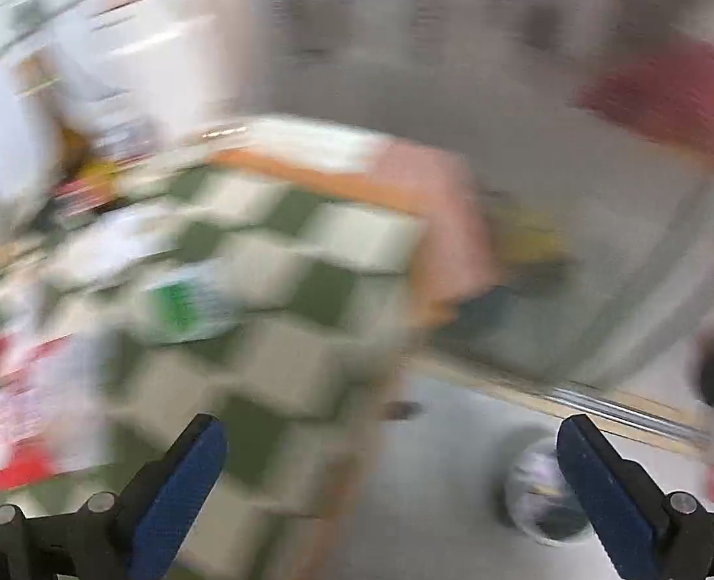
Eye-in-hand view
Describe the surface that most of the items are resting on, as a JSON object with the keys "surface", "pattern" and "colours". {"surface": "table", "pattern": "checked", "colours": ["green", "off-white"]}
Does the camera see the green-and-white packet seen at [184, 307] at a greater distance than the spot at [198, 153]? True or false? false
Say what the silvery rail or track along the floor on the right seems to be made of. It seems to be made of shiny metal.
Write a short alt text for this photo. A blurry view from a gripper over a cluttered table with a green-and-white checked covering, with a pale floor beside it.
